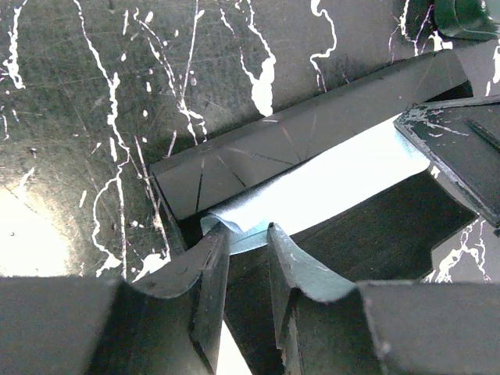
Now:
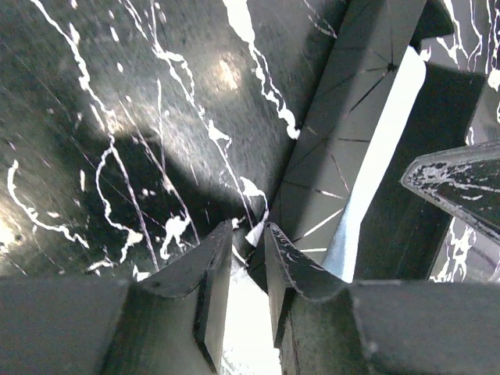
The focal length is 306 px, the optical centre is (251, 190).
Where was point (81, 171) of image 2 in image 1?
[84, 190]
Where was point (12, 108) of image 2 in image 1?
[45, 126]
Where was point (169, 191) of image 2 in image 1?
[157, 228]
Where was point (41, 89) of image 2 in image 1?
[75, 116]
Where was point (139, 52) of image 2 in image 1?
[165, 105]
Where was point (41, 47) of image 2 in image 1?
[86, 85]
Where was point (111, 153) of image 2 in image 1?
[115, 182]
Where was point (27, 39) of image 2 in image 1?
[78, 77]
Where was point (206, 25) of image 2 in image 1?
[230, 95]
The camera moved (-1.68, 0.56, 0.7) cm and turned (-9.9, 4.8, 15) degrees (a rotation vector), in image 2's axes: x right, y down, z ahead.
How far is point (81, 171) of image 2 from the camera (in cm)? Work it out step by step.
In image 1: (84, 190)
Lens distortion: small
Without the rotation = (84, 190) rotated by (9.9, -4.8, -15) degrees = (48, 185)
Shift in x = 48 - 81 = -33 px
Pixels from centre = 48 - 251 = -203 px
Depth = (focal length · move right - pixels from centre · move ahead) / shift = (306 · (-1.68) - (-203) · 0.7) / (-33) = (-514.08 - (-142.1)) / (-33) = -371.98 / (-33) = 11.3 cm
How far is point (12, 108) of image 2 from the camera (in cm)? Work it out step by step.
In image 1: (45, 126)
Lens distortion: small
Without the rotation = (45, 126) rotated by (9.9, -4.8, -15) degrees = (-22, 129)
Shift in x = -22 - 12 = -34 px
Pixels from centre = -22 - 251 = -273 px
Depth = (focal length · move right - pixels from centre · move ahead) / shift = (306 · (-1.68) - (-273) · 0.7) / (-34) = (-514.08 - (-191.1)) / (-34) = -322.98 / (-34) = 9.5 cm
